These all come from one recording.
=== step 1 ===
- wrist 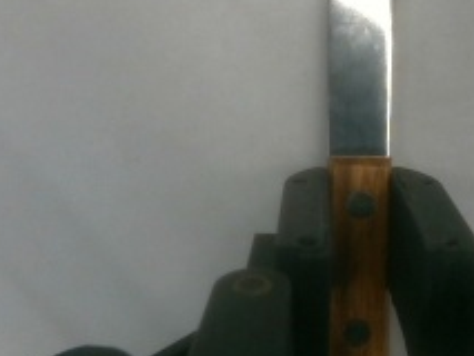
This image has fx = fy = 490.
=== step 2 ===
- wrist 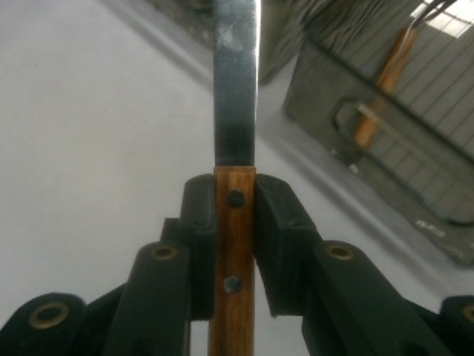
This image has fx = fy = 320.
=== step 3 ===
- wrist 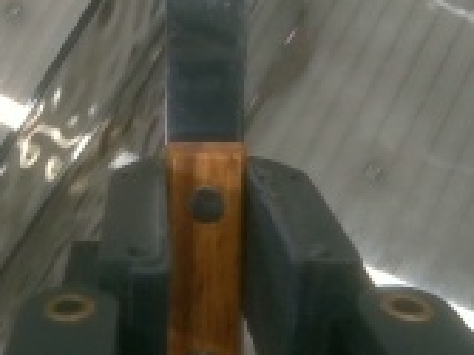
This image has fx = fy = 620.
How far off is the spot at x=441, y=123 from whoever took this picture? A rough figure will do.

25 centimeters.

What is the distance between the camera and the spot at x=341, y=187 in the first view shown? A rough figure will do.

8 centimeters.

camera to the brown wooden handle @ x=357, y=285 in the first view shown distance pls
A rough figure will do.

8 centimeters.

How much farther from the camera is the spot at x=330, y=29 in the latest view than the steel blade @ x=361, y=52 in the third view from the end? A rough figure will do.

17 centimeters.

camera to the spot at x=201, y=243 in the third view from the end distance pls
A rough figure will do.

12 centimeters.

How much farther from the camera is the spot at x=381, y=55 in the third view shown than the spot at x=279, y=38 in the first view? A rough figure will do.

16 centimeters.

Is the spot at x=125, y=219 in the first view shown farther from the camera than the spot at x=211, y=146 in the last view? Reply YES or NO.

YES.

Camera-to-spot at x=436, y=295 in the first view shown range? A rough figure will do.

7 centimeters.

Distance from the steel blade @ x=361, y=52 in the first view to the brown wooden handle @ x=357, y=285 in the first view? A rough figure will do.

5 centimeters.

